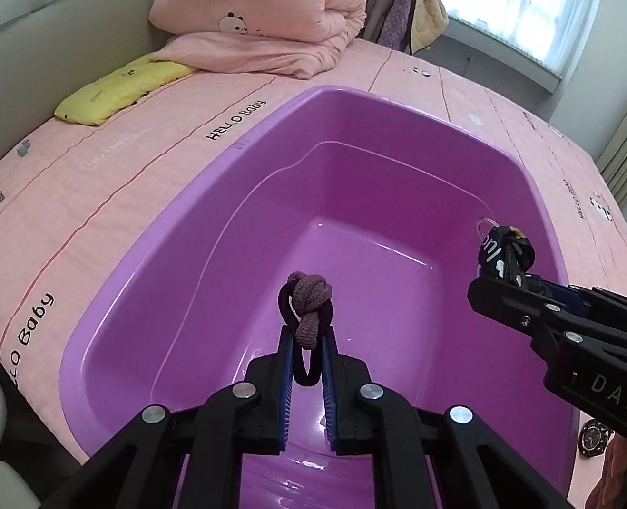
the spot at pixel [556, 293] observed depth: 0.117 metres.
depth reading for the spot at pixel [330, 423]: 0.072 metres.
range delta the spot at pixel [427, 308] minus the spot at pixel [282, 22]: -0.288 metres.
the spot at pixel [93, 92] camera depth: 0.527 metres.
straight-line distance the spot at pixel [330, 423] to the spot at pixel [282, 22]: 0.906 metres.
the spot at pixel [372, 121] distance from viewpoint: 0.292 metres.
